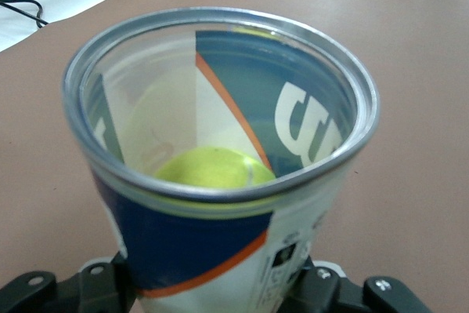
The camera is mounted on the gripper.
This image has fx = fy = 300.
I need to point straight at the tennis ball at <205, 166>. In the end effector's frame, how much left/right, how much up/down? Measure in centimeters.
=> left: 0.7 cm, then up: 4.6 cm
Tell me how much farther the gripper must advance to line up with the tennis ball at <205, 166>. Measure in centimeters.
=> 1.0 cm
